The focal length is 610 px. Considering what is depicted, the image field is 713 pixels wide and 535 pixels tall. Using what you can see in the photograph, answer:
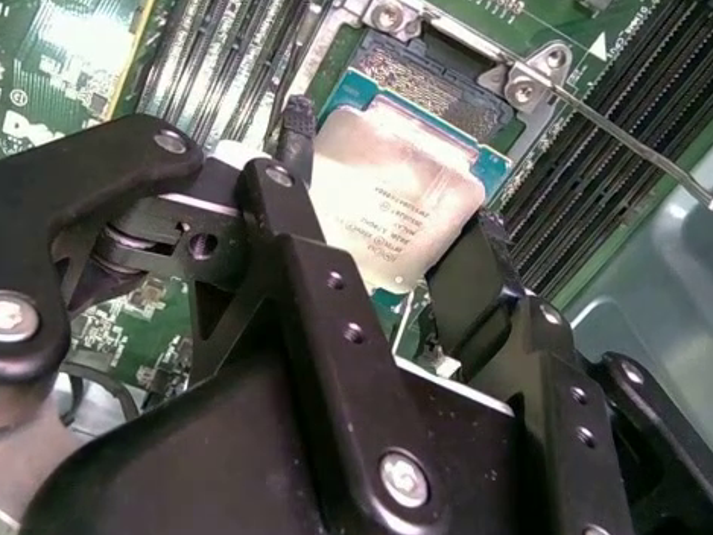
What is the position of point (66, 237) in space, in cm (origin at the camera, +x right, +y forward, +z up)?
(-3.9, 7.9, 0.4)

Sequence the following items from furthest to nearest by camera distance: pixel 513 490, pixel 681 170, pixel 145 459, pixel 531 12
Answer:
pixel 681 170
pixel 531 12
pixel 513 490
pixel 145 459

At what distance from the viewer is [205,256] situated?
0.106 metres

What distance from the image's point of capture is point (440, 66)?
0.175 metres

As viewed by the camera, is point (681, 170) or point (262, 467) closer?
point (262, 467)

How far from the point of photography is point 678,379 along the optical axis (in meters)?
0.177

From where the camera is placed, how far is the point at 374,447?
0.210ft

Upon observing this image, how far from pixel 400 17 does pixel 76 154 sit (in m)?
0.106

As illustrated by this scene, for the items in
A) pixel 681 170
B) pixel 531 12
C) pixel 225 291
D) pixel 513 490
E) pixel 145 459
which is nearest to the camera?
pixel 145 459

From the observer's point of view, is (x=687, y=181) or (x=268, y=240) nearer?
(x=268, y=240)

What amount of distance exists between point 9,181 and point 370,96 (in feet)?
0.272

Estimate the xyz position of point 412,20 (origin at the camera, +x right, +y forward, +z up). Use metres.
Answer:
(0.016, 0.166, 0.069)

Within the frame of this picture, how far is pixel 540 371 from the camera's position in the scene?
0.099 m

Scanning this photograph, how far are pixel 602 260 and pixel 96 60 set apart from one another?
180mm

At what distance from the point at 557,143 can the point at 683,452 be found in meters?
0.115

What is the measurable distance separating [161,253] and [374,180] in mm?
56

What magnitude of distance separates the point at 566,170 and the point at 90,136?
0.151m

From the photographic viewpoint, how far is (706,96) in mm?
182

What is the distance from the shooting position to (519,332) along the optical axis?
116 mm

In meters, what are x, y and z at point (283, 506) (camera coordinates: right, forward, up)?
(-0.007, 0.061, -0.024)

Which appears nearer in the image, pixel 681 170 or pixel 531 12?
pixel 531 12

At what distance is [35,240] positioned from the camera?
0.231 feet

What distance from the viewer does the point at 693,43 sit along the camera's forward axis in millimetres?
173
